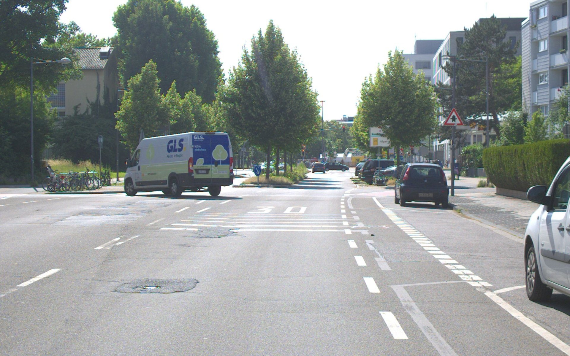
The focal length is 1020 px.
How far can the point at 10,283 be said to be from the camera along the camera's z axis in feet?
40.2

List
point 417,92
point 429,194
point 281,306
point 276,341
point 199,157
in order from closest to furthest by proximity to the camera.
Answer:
point 276,341, point 281,306, point 429,194, point 199,157, point 417,92

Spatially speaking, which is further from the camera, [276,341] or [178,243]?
[178,243]

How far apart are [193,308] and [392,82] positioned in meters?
51.6

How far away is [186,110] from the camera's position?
62603 mm

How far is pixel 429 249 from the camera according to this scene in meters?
17.5

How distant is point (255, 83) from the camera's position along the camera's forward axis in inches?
2433

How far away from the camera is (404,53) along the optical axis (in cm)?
6143

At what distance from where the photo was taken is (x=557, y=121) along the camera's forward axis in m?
68.8

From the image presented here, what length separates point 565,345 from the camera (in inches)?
334

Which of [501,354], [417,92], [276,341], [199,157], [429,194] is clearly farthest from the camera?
[417,92]

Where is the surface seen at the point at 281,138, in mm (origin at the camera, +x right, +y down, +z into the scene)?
(-93, -2153, 61299)

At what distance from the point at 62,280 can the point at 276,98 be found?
4838 cm

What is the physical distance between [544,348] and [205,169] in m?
31.7

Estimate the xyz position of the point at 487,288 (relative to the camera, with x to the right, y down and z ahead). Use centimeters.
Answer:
(247, 137, 1230)

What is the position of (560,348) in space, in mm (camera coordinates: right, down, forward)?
(2273, 1421, 8336)

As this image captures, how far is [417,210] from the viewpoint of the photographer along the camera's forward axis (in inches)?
1194

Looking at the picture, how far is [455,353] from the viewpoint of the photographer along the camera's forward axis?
26.6ft

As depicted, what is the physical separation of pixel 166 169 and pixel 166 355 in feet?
113

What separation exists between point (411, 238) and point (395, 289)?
750 centimetres

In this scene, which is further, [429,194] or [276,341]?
[429,194]

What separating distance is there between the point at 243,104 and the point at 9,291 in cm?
5050

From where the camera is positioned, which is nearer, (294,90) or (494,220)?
(494,220)
